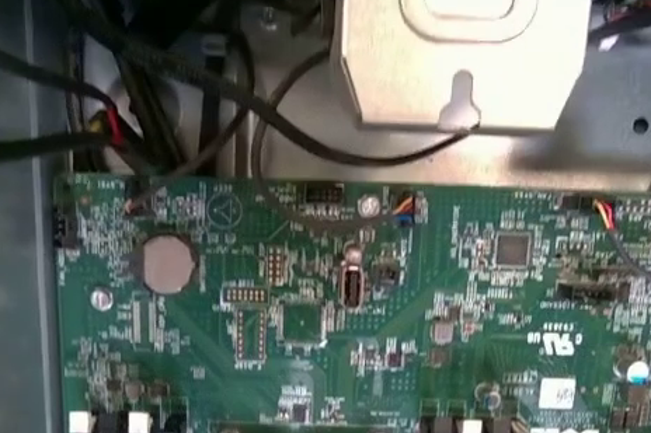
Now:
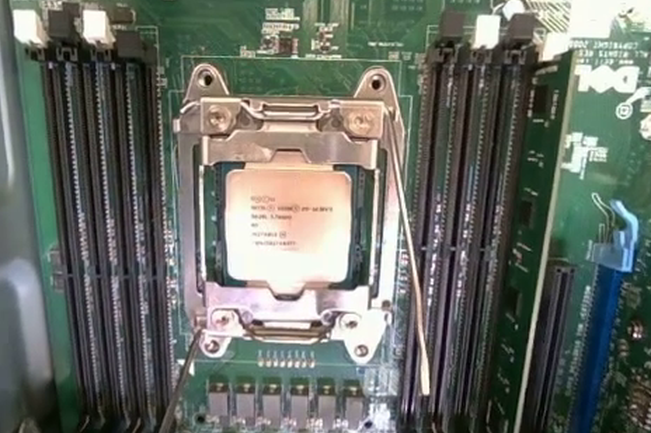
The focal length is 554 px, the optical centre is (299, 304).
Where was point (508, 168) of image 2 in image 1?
out of view
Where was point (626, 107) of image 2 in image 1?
out of view
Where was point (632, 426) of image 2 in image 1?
out of view
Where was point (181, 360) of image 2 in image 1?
out of view
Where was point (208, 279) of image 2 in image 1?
out of view
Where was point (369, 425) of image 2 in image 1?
out of view
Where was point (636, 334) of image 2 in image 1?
out of view
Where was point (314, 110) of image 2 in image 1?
out of view
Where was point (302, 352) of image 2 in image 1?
out of view
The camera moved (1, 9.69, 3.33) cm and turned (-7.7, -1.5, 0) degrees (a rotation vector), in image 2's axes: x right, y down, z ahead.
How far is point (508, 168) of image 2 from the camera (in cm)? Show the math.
Match in image 1: out of view, so can't triangulate
Depth ≈ 18.3 cm
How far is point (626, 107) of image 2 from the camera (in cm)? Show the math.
Match in image 1: out of view, so can't triangulate
Depth ≈ 18.1 cm
